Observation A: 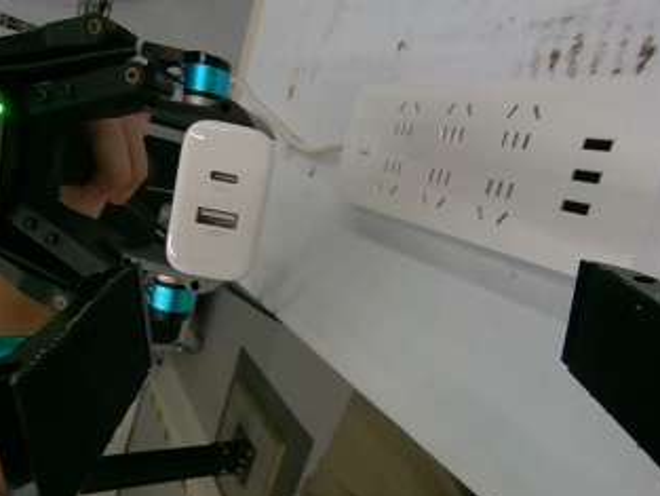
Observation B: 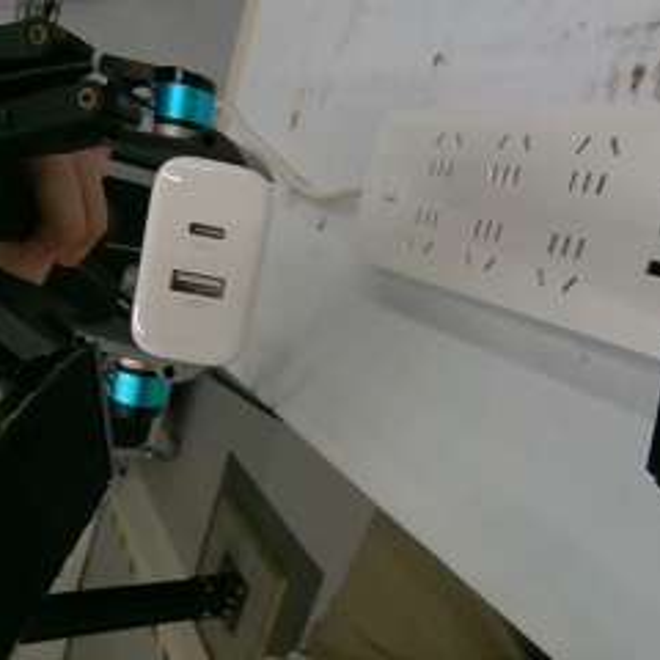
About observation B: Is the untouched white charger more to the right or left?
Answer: left
